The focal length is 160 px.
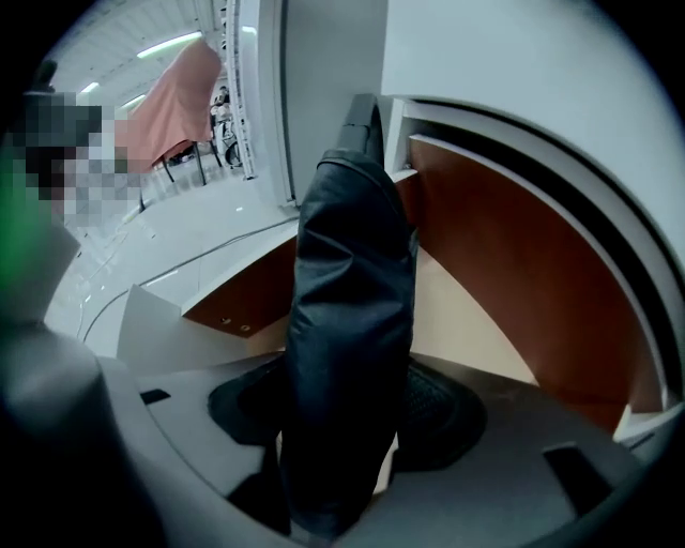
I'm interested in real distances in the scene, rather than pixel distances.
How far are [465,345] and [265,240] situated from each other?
44.8 centimetres

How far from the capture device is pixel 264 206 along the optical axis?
520mm

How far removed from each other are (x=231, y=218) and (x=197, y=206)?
1.047 ft

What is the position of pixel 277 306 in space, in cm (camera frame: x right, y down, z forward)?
(-7.1, 3.8, 16.7)

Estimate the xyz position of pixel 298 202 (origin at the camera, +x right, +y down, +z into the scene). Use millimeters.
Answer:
(-136, -208, 455)

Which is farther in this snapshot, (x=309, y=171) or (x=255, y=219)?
(x=255, y=219)

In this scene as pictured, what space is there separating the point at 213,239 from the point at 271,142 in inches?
12.23

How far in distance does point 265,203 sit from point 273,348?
1.741 feet

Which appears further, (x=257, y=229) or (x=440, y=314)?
(x=257, y=229)

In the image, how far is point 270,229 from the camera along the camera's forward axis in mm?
427

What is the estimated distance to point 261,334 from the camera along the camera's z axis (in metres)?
0.18

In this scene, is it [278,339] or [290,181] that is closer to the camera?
[278,339]

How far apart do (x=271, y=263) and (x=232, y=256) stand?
30.8cm

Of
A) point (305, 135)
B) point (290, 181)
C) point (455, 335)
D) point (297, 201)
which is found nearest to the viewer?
point (455, 335)

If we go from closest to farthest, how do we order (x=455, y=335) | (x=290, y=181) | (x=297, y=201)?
1. (x=455, y=335)
2. (x=290, y=181)
3. (x=297, y=201)

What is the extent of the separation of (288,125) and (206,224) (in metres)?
0.42

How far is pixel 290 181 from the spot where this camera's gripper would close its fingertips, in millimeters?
438

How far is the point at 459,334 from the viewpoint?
0.15 m

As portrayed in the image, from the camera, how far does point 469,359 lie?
135 mm

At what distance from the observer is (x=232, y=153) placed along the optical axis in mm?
786

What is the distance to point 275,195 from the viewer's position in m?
0.40

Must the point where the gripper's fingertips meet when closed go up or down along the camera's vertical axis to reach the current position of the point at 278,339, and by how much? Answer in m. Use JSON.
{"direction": "down", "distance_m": 0.026}

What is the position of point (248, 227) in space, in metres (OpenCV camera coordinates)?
(-0.280, -0.132, 0.431)

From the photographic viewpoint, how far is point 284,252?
127mm

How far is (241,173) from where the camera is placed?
2.731 ft

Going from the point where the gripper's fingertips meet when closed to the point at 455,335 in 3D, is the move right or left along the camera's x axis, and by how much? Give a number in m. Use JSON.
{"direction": "right", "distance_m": 0.130}

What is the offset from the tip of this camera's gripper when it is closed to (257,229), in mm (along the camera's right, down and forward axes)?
(-239, -175, 318)
